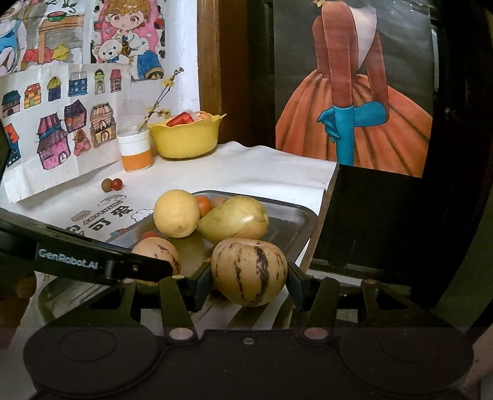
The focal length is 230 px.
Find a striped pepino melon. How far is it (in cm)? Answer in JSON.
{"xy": [249, 270], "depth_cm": 12.0}
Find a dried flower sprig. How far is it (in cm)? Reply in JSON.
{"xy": [168, 82], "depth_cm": 47.2}
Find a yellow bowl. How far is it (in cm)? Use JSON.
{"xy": [194, 139], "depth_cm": 52.8}
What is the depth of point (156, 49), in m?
0.51
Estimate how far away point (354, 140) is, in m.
0.74
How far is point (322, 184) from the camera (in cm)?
40.9
